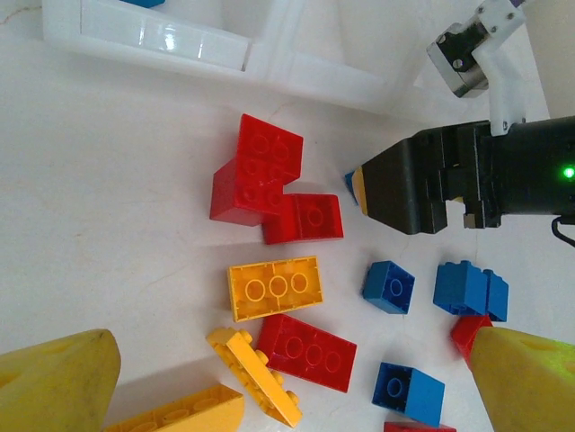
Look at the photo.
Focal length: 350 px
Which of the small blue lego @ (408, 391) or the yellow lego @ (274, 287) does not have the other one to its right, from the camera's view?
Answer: the small blue lego
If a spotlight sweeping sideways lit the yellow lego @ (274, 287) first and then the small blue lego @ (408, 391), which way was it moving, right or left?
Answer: right
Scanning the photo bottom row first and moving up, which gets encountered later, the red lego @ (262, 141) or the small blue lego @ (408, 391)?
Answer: the red lego
